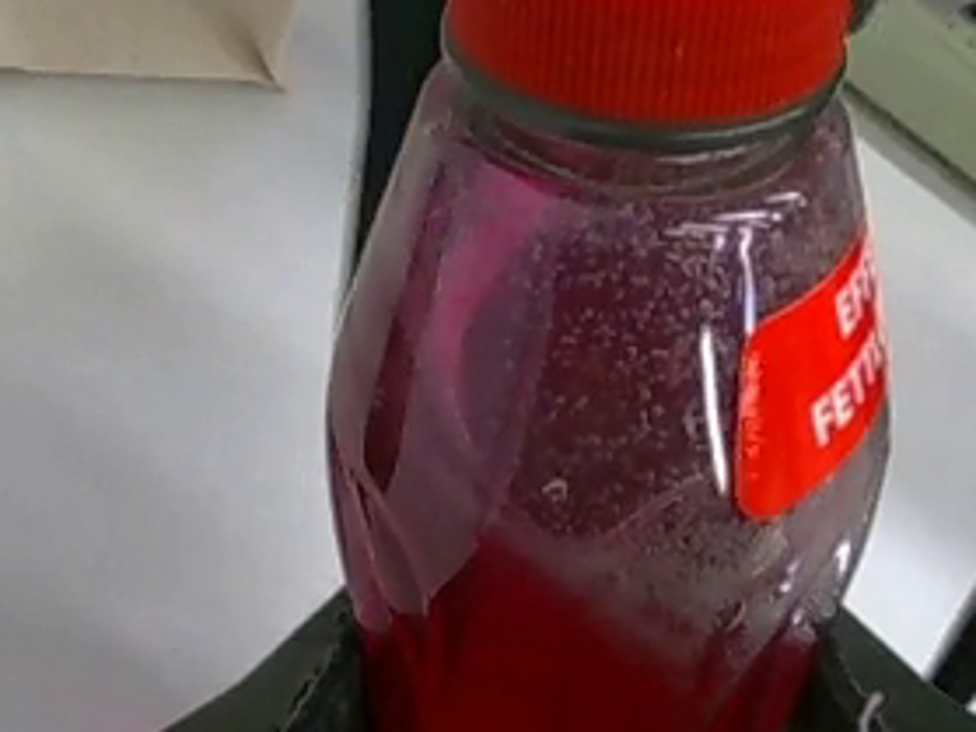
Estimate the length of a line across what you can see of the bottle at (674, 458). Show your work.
Real size ≈ 4.8 cm
Opposite edges: (330, 458), (886, 458)
Apparent size = 886 - 330 = 556 px
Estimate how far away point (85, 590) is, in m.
0.27
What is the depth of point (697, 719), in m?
0.12
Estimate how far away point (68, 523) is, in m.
0.27
